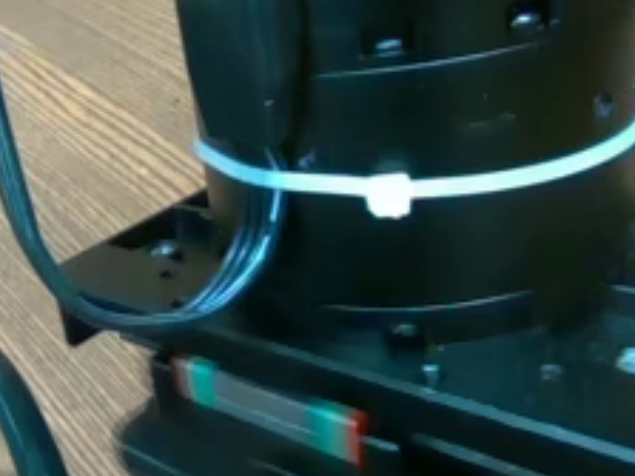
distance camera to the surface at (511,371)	11.1 cm
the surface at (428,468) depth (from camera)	11.0 cm
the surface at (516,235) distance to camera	11.1 cm
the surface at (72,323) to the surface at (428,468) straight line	6.6 cm
